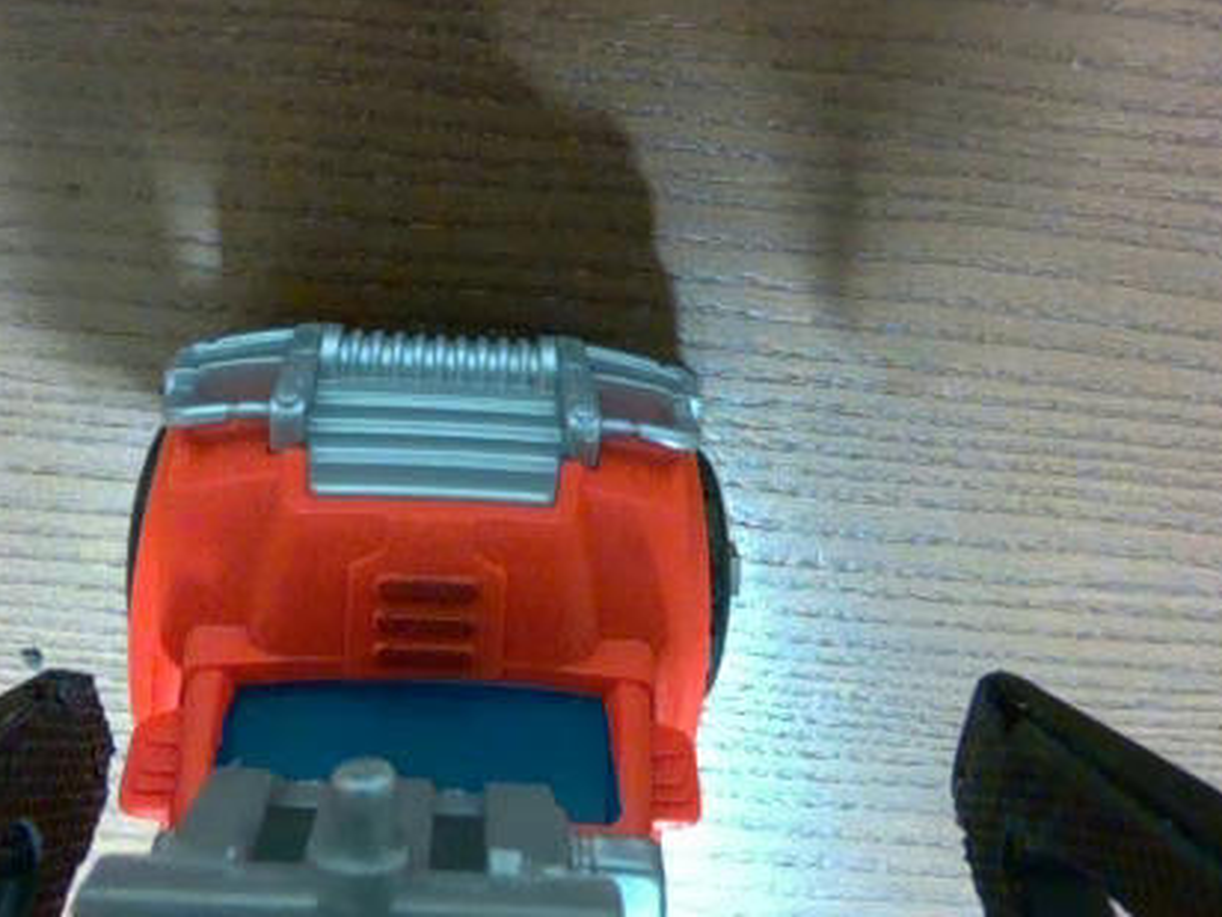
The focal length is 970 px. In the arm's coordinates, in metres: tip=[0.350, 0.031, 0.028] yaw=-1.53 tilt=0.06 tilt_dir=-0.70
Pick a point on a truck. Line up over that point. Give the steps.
Truck: at (419, 603)
Going straight down, the gripper lands at: (505, 725)
Offset right in the picture ≈ -0.008 m
Offset up in the picture ≈ 0.014 m
Picture right, in the arm's axes = (cos(yaw), sin(yaw)) = (cos(-1.53), sin(-1.53)) = (0.041, -0.999)
Picture up, in the arm's axes = (-sin(yaw), cos(yaw)) = (0.999, 0.041)
Move = offset right * picture right + offset up * picture up = -0.008 * (0.041, -0.999) + 0.014 * (0.999, 0.041) = (0.014, 0.009) m
Goal = tip + move = (0.350, 0.031) + (0.014, 0.009) = (0.364, 0.040) m
Distance to move = sqrt(0.014^2 + 0.009^2) = 0.017 m
Already lined up (within 0.02 m)? 0.017 < 0.02, so yes
